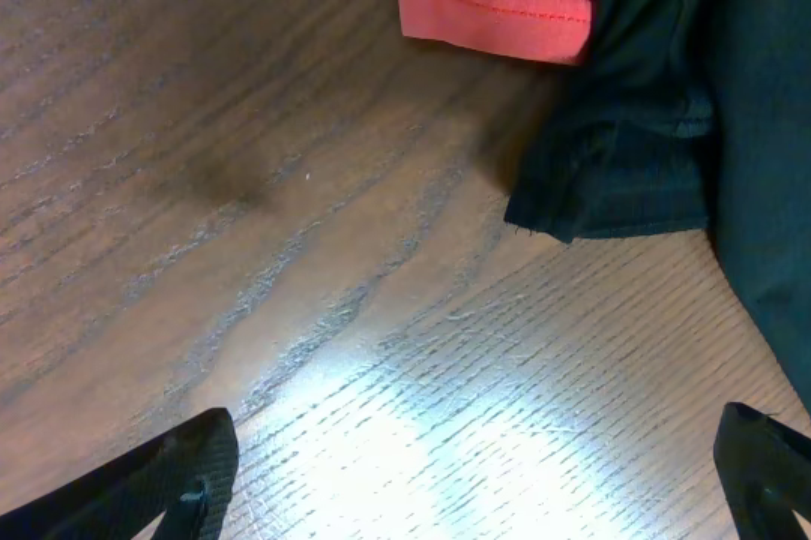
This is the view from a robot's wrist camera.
The forward offset of the coral-red garment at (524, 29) from the gripper's fingertips along the approach axis is 3.3 in.
The gripper is lined up with the coral-red garment once it moves 0.6 in to the right and 3.0 in up.
